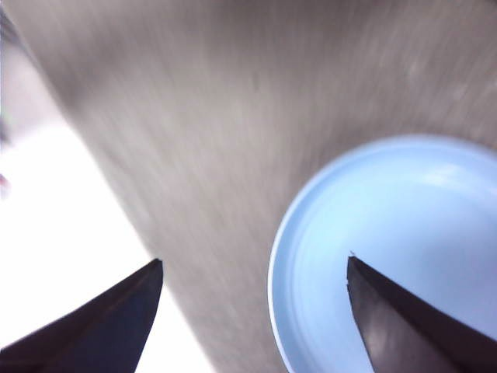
my fingertips and the blue plate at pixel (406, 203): how far apart? Roughly is fine.
Approximately 16 cm.
